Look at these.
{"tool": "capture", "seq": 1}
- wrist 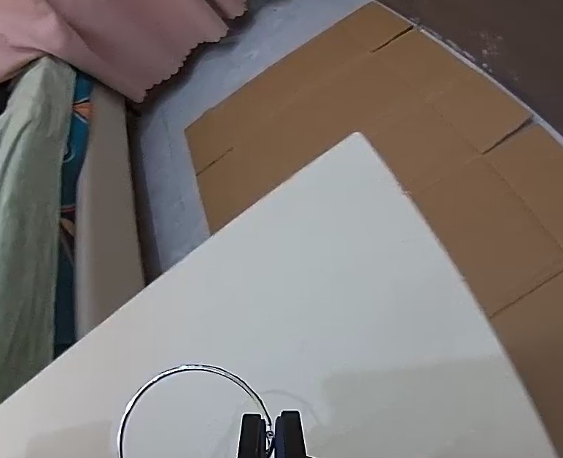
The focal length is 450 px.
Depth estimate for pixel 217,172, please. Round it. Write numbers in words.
one hundred ten centimetres
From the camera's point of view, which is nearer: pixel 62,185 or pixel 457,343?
pixel 457,343
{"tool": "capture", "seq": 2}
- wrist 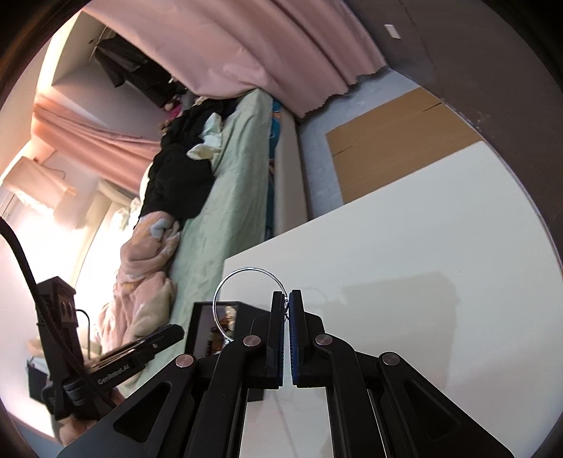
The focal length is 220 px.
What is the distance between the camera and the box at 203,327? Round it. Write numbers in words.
twenty-eight centimetres
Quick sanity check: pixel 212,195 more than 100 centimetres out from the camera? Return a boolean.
false
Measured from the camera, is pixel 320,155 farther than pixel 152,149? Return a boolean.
false
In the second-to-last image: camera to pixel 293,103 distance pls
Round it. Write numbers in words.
one hundred eight centimetres
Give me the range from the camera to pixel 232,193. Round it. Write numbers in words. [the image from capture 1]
one hundred three centimetres
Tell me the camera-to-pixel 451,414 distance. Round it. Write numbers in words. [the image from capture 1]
fifteen centimetres
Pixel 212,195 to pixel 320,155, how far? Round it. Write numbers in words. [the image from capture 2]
seventy-three centimetres
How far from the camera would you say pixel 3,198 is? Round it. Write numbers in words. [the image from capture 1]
sixty-five centimetres
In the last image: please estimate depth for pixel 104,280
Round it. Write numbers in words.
one hundred forty-five centimetres
